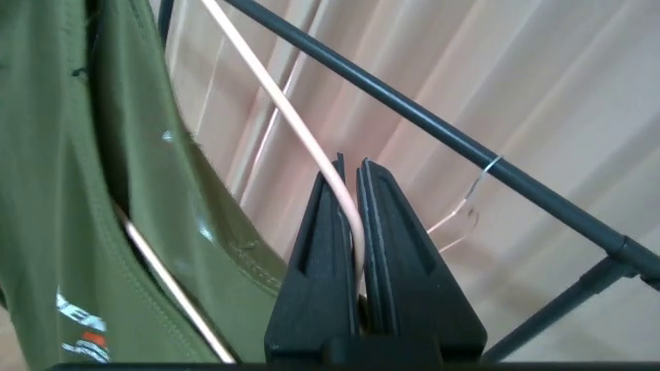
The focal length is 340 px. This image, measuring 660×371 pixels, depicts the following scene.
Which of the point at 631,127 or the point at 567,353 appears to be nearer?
the point at 631,127

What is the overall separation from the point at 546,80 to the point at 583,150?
0.135m

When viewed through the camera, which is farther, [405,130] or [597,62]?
[405,130]

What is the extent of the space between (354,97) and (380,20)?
148mm

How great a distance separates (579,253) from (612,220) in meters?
0.086

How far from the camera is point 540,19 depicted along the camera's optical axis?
19.46 inches

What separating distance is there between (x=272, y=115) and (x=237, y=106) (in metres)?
0.095

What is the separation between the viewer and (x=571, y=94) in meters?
0.518

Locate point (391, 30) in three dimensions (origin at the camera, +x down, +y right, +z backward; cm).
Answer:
(-27.8, 11.2, -59.1)

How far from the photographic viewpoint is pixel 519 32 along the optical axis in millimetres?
512

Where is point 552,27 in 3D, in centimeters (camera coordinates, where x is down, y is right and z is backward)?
(-23.8, 33.6, -49.2)

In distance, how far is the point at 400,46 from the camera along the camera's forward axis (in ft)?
1.957

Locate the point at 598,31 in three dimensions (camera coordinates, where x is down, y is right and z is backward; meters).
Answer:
(-0.223, 0.390, -0.473)

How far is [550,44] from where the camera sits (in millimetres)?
502

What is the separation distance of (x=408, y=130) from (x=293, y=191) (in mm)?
326

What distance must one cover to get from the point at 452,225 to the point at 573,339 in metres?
0.360

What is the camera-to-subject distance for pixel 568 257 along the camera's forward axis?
0.635 metres

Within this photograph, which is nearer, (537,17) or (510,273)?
(537,17)

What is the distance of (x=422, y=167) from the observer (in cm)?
67.8

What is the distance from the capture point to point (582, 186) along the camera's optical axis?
57.0cm

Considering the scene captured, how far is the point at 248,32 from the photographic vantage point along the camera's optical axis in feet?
2.346
